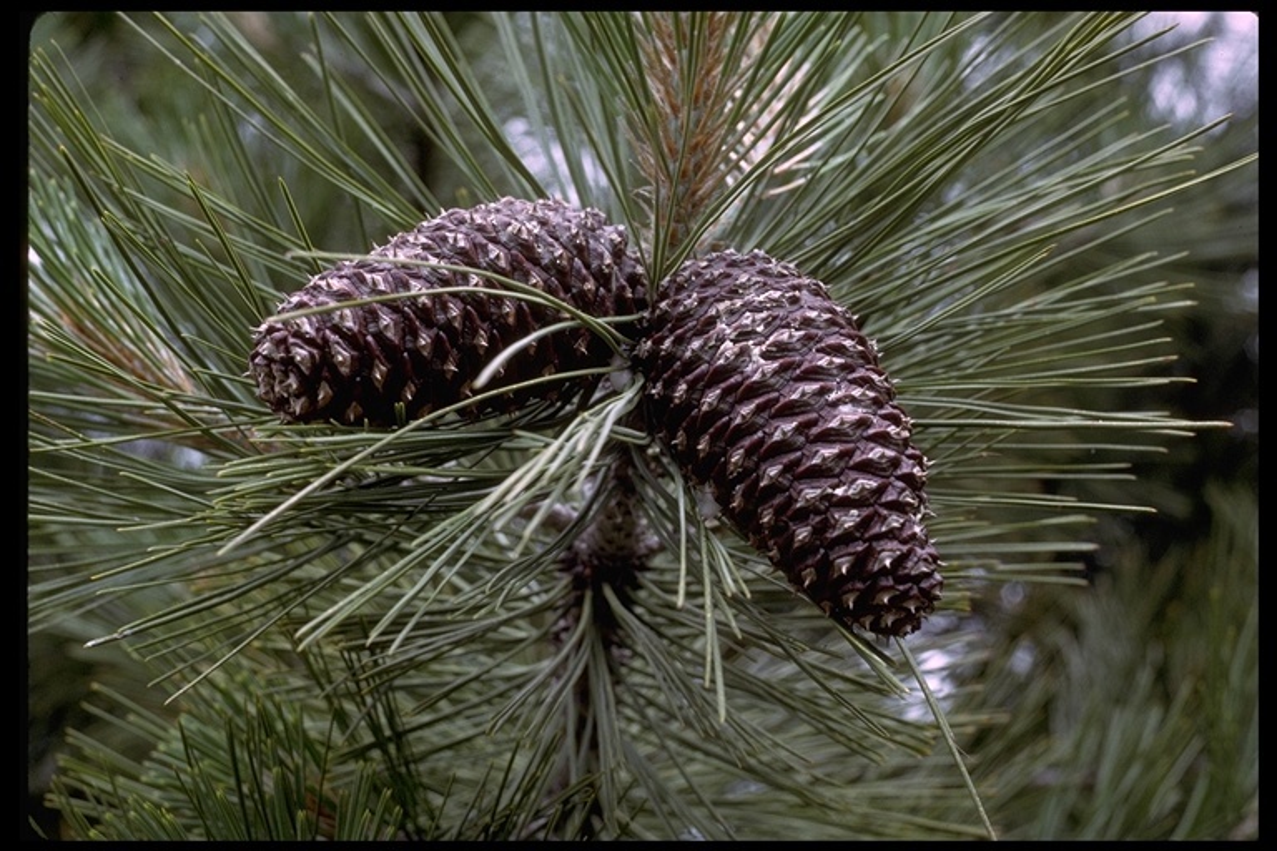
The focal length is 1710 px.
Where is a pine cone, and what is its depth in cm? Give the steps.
Location: (449, 324)
Opposite edges: (256, 381), (636, 258)
Size in pixels = √((636 − 256)² + (381 − 258)²) = 399 px
Physical size ≈ 10.0 cm
Distance from the camera = focal length × physical size ÷ size in pixels = 1710 × 10.0 ÷ 399 = 42.9 cm
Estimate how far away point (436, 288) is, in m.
0.420
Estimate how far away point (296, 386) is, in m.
0.417
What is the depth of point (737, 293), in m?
0.446
